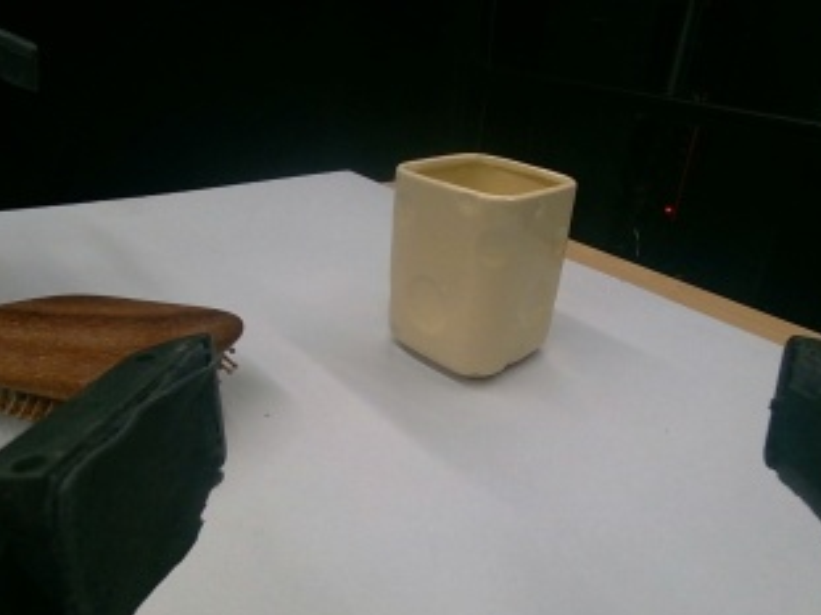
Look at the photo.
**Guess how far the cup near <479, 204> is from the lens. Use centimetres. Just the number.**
27.5

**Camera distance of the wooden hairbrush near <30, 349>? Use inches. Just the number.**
9.6

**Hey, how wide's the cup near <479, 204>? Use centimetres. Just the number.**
9.5

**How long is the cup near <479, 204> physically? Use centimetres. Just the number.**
13.4

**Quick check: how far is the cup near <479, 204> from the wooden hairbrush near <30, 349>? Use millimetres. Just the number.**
208

